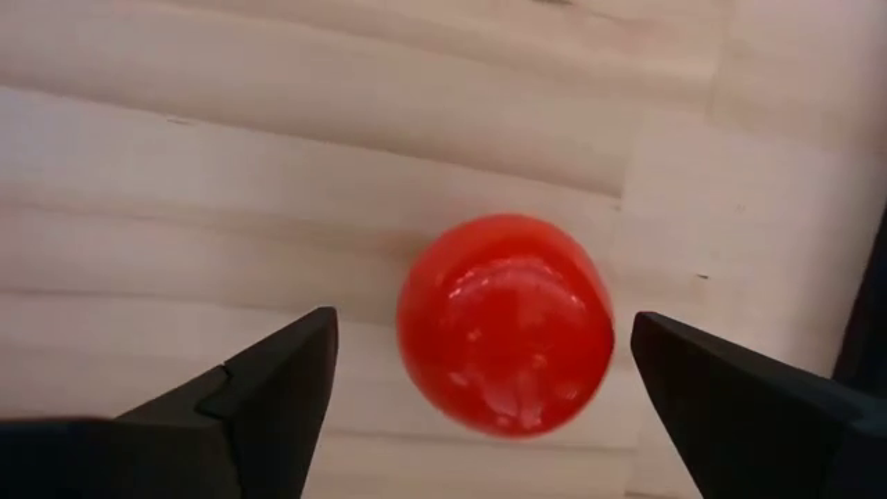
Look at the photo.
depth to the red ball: 99 mm.
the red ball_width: 51 mm.
